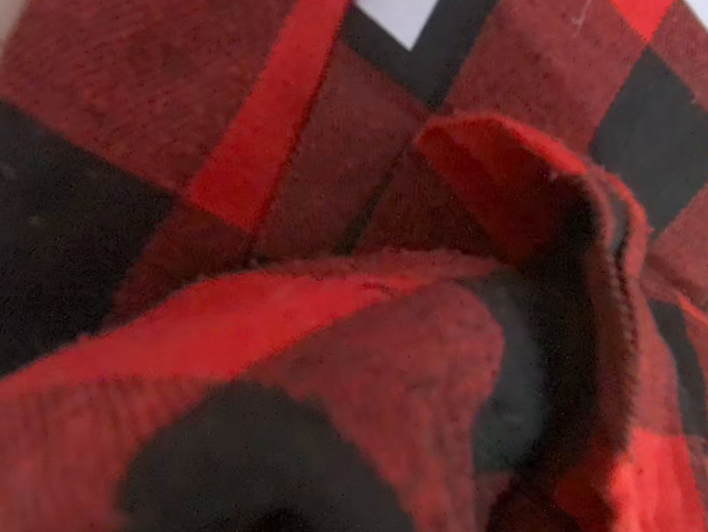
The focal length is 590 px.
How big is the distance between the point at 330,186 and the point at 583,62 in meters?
0.060

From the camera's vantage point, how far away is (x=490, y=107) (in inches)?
4.61

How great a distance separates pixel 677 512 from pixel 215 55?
103mm

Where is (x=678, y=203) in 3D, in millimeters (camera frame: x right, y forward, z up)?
(86, 150, 15)

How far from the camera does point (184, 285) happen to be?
10.0cm

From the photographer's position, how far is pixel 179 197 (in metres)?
0.096

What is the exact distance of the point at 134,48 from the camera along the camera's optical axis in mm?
88

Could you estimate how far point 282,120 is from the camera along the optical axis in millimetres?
100

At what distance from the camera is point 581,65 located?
0.123m

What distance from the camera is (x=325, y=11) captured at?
9.7 centimetres

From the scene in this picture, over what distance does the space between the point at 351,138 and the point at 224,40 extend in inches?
0.99

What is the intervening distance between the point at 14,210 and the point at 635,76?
0.400 feet

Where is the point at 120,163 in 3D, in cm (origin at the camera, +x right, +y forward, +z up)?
(-3.3, 9.1, 1.3)

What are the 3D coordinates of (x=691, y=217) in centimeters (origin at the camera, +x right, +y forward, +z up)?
(9.2, 15.4, 1.2)

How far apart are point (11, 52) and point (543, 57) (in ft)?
0.292

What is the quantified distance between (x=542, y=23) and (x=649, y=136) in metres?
0.044

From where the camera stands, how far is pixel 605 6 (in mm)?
121

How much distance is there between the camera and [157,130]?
0.092 meters
